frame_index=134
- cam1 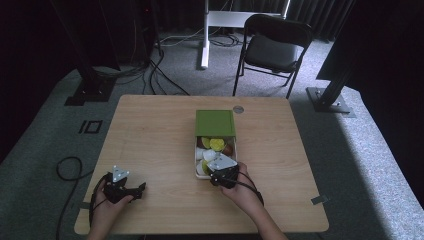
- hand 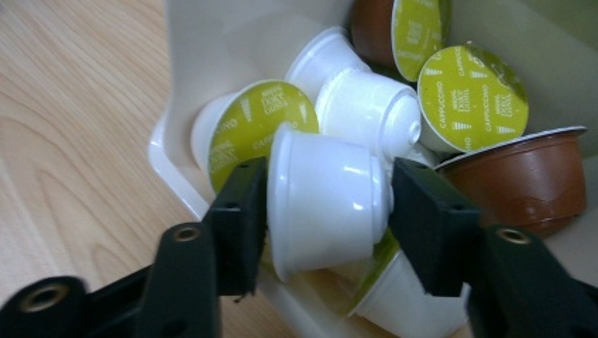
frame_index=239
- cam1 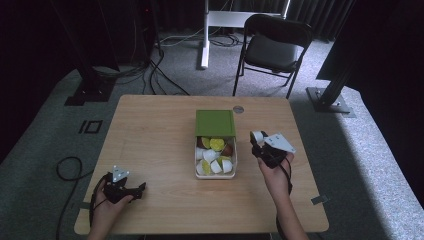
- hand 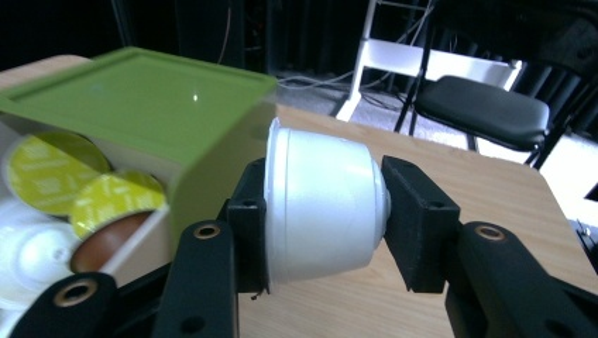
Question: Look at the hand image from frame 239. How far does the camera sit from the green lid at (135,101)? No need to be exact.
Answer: 19 cm

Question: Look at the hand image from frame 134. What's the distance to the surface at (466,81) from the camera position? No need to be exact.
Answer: 14 cm

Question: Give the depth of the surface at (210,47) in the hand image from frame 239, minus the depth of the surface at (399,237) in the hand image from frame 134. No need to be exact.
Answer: 132 cm

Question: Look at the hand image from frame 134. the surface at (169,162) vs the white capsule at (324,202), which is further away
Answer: The surface at (169,162)

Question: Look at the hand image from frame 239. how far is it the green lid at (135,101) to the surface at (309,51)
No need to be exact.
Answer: 209 cm

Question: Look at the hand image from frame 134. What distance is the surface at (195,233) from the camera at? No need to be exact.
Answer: 7 cm

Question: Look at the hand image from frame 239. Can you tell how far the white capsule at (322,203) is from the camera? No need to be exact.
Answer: 8 cm

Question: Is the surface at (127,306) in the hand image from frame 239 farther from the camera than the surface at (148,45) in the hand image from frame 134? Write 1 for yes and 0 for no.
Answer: 0

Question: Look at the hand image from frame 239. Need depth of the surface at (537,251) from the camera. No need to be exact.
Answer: 29 cm

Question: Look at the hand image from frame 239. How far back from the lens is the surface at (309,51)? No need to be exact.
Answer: 213 cm

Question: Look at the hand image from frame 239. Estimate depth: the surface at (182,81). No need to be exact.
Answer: 23 cm

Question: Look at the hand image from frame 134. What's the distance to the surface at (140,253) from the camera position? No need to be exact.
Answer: 14 cm

